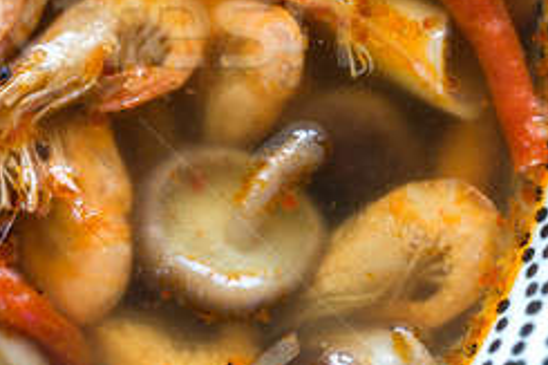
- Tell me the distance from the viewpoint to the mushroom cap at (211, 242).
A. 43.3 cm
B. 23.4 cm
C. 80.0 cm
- B.
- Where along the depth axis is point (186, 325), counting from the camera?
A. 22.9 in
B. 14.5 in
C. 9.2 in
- C.
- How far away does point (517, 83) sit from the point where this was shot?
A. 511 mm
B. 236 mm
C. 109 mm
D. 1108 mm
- B.
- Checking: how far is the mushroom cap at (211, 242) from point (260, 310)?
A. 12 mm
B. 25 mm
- A.
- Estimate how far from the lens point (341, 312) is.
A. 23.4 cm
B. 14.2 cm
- A.
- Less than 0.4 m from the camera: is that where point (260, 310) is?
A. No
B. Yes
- B.
